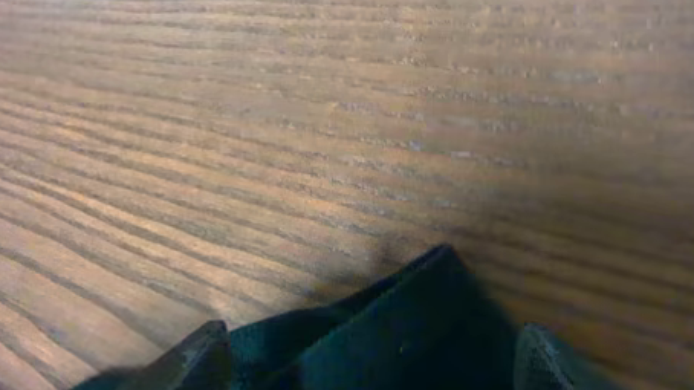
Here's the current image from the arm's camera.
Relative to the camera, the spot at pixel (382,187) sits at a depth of 133 mm.
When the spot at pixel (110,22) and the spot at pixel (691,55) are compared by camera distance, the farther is the spot at pixel (110,22).
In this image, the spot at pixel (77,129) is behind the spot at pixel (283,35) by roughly 32 mm.
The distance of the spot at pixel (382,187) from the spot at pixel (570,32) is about 62 mm.
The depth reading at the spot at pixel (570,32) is 120 mm.
